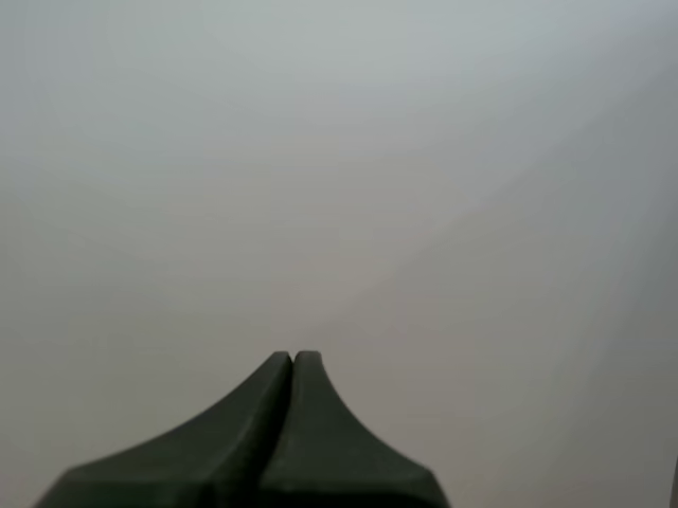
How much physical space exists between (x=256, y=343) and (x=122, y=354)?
0.421ft

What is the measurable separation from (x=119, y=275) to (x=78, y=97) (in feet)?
0.505

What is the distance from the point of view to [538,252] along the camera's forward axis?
15.55 inches

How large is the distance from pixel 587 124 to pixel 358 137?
0.697 feet

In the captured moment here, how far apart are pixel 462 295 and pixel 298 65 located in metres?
0.257

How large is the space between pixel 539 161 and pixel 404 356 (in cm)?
22.5

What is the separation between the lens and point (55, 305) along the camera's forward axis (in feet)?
1.230

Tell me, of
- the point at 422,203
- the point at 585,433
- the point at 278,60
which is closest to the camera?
the point at 278,60

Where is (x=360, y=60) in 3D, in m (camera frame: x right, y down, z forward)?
(0.016, -0.168, 0.346)

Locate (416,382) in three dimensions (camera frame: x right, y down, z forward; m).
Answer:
(0.076, 0.126, 0.415)

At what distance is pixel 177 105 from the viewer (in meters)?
0.343

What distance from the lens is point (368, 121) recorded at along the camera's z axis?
35.8 centimetres

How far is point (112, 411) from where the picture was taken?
1.319ft

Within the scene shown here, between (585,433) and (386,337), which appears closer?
(386,337)

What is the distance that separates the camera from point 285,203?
36.8 cm

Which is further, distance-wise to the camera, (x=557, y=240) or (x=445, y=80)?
(x=557, y=240)

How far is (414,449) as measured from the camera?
0.433 meters

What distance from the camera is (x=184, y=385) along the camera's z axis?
400 mm

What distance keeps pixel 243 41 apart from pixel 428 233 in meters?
0.229

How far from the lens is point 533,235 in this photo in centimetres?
39.1

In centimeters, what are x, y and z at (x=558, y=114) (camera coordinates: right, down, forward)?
(19.8, -13.1, 37.1)

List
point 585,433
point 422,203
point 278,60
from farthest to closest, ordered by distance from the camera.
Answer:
1. point 585,433
2. point 422,203
3. point 278,60
